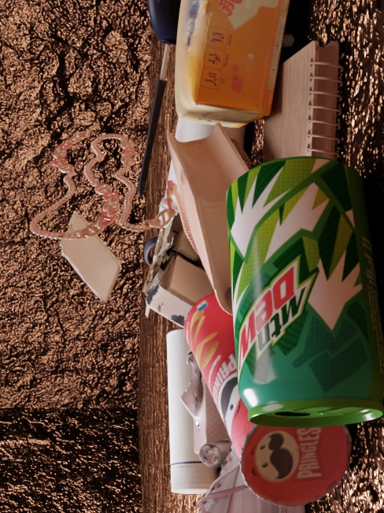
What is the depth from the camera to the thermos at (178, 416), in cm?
103.0
